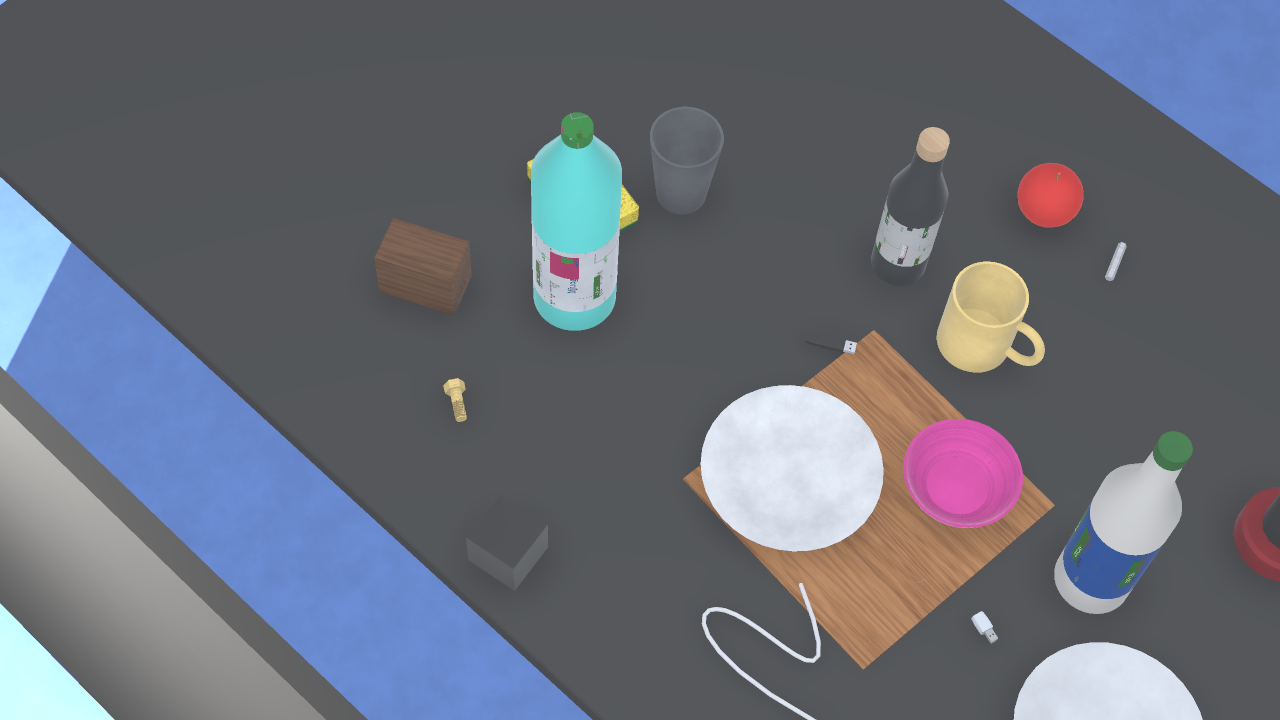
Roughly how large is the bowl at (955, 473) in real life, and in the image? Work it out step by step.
Real size ~ 11.8 cm
Edge pixels: (904, 473), (1022, 473)
Apparent size = 1022 - 904 = 118 px
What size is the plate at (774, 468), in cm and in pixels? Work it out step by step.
Real size ~ 18.3 cm
Edge pixels: (701, 468), (882, 468)
Apparent size = 882 - 701 = 181 px
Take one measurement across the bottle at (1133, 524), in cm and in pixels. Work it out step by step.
Real size ~ 7.4 cm
Edge pixels: (1094, 498), (1163, 544)
Apparent size = sqrt((1163 - 1094)**2 + (544 - 498)**2) = 83 px
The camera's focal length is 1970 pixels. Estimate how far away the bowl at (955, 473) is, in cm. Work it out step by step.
Distance from the camera = focal length * real size / apparent size = 1970 * 11.8 / 118 = 197.0 cm
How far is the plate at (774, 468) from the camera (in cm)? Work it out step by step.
Distance from the camera = focal length * real size / apparent size = 1970 * 18.3 / 181 = 199.2 cm
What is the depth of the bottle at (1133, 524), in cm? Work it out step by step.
Distance from the camera = focal length * real size / apparent size = 1970 * 7.4 / 83 = 175.6 cm
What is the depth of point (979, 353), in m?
2.03
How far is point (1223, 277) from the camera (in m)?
2.14
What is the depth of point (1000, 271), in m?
2.03
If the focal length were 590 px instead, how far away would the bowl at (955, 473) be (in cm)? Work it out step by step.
Distance from the camera = focal length * real size / apparent size = 590 * 11.8 / 118 = 59.0 cm
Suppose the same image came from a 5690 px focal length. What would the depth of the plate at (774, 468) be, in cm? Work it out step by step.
Distance from the camera = focal length * real size / apparent size = 5690 * 18.3 / 181 = 575.3 cm
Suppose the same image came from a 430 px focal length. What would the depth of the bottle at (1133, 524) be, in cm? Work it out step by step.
Distance from the camera = focal length * real size / apparent size = 430 * 7.4 / 83 = 38.3 cm
